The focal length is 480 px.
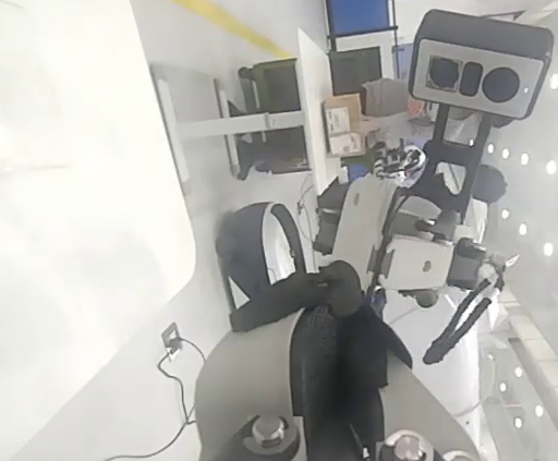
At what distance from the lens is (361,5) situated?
5464 millimetres

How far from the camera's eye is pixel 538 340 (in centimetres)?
613.3

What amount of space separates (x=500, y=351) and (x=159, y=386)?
557.8cm

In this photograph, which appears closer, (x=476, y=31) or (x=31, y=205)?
(x=476, y=31)

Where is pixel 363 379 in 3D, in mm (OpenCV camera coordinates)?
(21, 36, 110)

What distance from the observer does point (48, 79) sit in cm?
42.8

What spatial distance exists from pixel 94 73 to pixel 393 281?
1.282ft

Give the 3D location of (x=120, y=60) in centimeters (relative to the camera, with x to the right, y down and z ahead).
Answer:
(-14.4, -15.2, 53.9)

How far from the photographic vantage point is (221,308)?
7.837 feet

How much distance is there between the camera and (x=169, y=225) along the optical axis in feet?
1.879

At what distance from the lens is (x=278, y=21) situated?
4.056 metres

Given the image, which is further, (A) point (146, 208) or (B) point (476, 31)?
(A) point (146, 208)

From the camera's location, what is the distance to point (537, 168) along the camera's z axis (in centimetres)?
646.4

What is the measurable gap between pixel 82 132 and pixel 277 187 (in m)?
2.963

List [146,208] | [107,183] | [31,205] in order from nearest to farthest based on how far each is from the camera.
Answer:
[31,205]
[107,183]
[146,208]

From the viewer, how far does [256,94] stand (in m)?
3.094

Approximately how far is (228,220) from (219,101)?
0.616 meters

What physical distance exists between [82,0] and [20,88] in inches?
5.31

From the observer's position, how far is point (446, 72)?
257 millimetres

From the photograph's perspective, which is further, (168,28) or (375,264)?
(168,28)

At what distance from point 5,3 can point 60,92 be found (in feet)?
0.204

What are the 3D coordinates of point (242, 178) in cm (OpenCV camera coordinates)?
(-17.2, -25.2, 291.4)

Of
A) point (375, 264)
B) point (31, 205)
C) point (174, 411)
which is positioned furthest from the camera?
point (174, 411)
